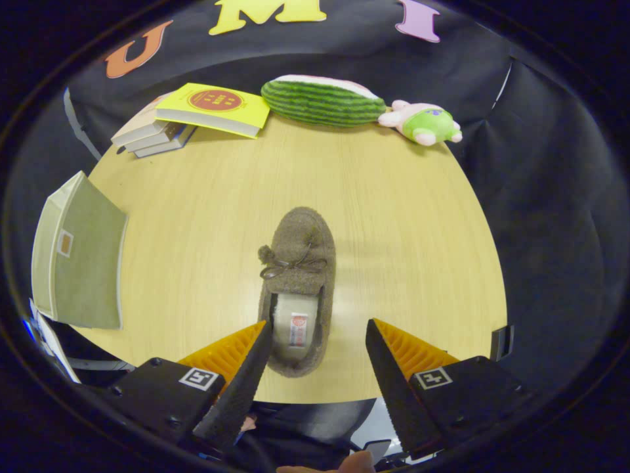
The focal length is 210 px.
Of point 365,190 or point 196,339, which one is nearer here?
point 196,339

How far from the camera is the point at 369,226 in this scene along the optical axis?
335 mm

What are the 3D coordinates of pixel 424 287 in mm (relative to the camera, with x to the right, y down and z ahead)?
(165, 87, 288)

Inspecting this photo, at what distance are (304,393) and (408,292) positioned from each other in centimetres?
22.8

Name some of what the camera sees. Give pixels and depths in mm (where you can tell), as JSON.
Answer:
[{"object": "watermelon-shaped plush", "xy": [321, 100], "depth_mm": 359}, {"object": "grey-green storage box", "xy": [83, 259]}, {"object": "small pink-and-green plush toy", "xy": [426, 122], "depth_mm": 351}, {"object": "round wooden table", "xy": [403, 217], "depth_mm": 343}, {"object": "brown fuzzy slipper", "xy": [299, 275], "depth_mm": 222}]

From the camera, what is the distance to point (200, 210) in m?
0.354

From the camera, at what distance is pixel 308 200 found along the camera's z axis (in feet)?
1.179

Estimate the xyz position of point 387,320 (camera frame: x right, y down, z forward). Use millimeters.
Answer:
(101, 134, 268)

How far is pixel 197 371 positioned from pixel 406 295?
28.6 centimetres

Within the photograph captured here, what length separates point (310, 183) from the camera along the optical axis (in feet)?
1.236

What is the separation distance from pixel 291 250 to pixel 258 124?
370 millimetres

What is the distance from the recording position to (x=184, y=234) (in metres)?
0.332

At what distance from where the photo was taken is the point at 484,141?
554 mm

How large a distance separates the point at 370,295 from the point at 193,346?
28.3 cm

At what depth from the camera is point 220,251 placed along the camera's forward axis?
0.318 meters

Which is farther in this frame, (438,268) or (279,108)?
(279,108)

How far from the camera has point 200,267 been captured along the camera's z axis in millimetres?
305
